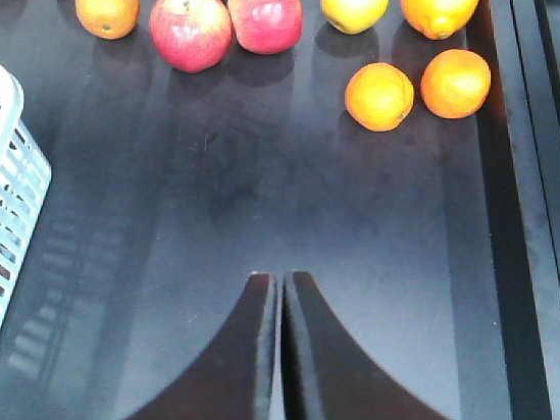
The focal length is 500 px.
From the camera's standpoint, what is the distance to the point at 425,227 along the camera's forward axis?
1.752 feet

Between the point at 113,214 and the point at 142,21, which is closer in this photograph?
the point at 113,214

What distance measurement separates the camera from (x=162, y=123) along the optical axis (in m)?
0.58

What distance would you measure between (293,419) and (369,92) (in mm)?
471

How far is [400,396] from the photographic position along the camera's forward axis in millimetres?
72

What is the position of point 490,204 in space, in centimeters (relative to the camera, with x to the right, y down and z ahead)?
(22.3, -0.6, 53.8)

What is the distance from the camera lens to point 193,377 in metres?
0.08

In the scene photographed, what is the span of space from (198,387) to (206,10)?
54.1cm

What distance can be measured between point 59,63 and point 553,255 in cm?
58.5

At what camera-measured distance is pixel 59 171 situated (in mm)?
557

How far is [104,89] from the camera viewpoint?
1.984 feet

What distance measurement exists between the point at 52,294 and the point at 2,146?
15.9 centimetres

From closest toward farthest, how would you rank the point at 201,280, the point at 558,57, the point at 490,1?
the point at 201,280, the point at 490,1, the point at 558,57

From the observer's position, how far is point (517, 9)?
57.0cm

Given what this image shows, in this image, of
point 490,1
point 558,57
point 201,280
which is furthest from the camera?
point 558,57

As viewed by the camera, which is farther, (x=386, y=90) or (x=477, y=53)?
(x=477, y=53)

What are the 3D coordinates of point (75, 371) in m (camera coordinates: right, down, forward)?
(-0.186, 0.148, 0.474)

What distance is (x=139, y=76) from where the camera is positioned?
0.61 m

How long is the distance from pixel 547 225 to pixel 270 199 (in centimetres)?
26.7

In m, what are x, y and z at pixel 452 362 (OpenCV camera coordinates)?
(0.160, 0.141, 0.481)

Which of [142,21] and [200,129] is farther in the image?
[142,21]

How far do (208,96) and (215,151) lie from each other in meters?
0.08

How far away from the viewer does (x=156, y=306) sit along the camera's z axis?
19.67 inches
